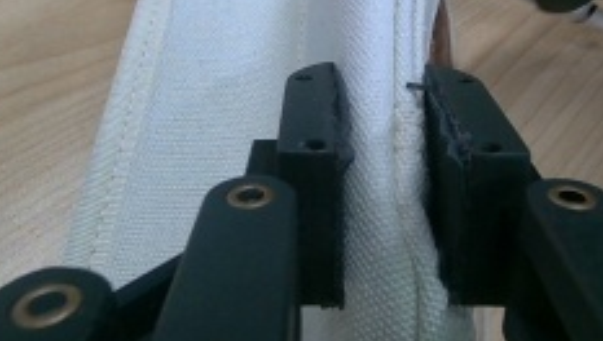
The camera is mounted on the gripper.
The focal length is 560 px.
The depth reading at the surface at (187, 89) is 18.5 centimeters.
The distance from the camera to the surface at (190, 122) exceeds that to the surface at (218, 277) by 11.7 centimeters.
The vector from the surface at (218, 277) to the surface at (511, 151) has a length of 4.5 centimeters.
